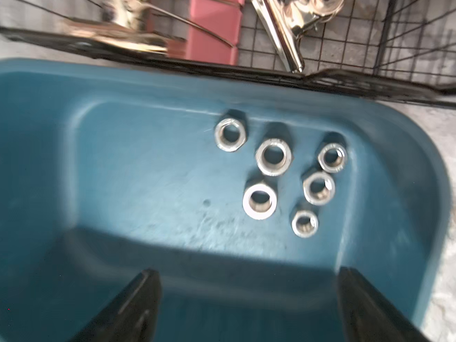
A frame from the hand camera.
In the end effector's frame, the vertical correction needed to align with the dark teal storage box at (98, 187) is 23 millimetres down.
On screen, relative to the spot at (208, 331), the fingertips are higher.
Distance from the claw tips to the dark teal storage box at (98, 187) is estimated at 156 millimetres.
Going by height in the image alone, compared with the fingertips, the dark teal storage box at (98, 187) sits higher.
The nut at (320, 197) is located 92 millimetres from the end effector's fingertips.
